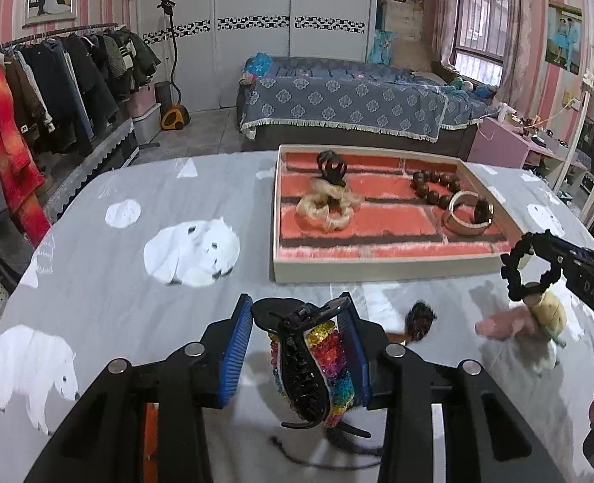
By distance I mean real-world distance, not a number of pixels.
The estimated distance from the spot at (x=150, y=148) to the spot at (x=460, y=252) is 276cm.
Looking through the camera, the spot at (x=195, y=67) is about 259cm away.
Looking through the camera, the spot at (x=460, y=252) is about 28cm away.
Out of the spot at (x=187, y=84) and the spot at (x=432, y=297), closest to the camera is the spot at (x=432, y=297).
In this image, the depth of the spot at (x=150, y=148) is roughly 225cm.
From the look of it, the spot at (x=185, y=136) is 244cm from the camera.
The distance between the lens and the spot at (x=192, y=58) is 249cm.
